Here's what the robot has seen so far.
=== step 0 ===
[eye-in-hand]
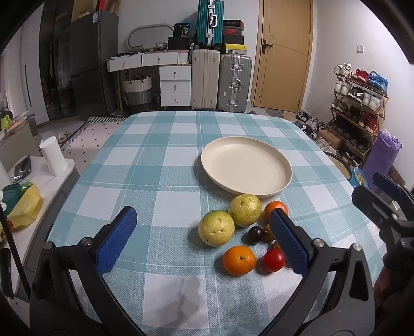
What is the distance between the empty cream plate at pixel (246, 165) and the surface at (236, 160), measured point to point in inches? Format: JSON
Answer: {"answer_in": 1.0}
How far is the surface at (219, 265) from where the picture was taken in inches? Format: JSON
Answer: {"answer_in": 6.9}
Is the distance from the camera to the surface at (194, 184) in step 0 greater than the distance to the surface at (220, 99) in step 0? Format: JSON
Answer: {"answer": false}
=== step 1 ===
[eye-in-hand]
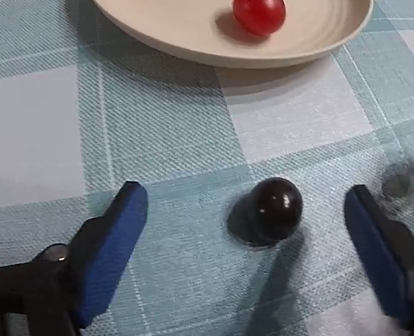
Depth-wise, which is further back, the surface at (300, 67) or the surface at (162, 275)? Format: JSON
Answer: {"answer": "surface at (300, 67)"}
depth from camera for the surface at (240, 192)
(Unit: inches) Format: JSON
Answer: {"answer_in": 5.7}
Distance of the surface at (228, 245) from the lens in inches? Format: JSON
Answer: {"answer_in": 5.4}
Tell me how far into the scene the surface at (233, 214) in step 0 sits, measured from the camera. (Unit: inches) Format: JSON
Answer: {"answer_in": 8.3}
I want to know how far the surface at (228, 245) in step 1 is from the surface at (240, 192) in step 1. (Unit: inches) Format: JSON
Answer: {"answer_in": 1.0}
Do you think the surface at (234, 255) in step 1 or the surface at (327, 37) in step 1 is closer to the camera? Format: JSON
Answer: {"answer": "surface at (234, 255) in step 1"}
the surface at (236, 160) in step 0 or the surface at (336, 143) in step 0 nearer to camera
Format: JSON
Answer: {"answer": "surface at (236, 160) in step 0"}
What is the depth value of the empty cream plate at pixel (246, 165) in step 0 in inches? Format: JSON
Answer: {"answer_in": 13.4}
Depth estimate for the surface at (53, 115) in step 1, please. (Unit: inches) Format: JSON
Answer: {"answer_in": 5.9}
